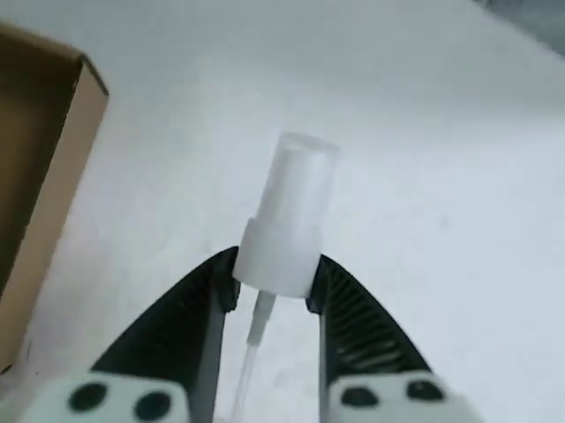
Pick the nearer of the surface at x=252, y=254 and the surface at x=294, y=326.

the surface at x=252, y=254

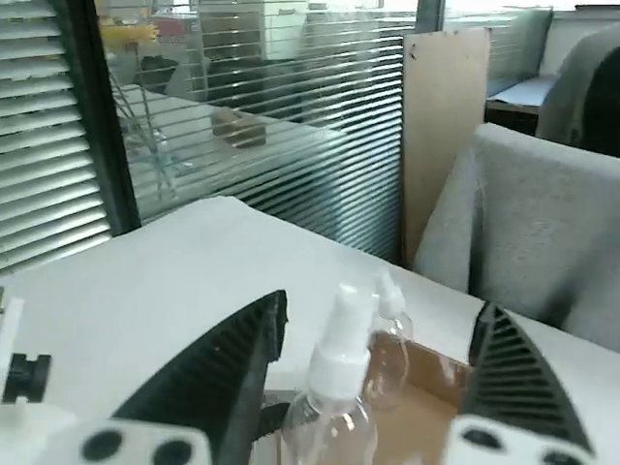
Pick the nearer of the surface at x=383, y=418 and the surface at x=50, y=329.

the surface at x=383, y=418

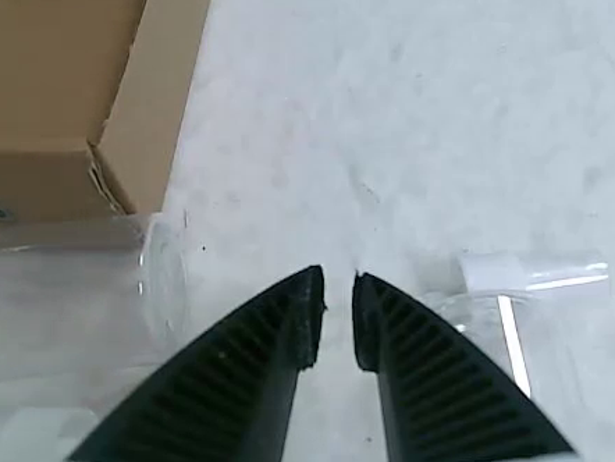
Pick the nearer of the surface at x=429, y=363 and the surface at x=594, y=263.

the surface at x=429, y=363

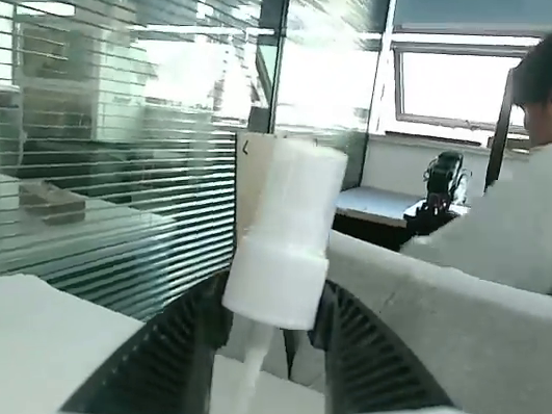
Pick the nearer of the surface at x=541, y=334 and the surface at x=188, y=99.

the surface at x=541, y=334

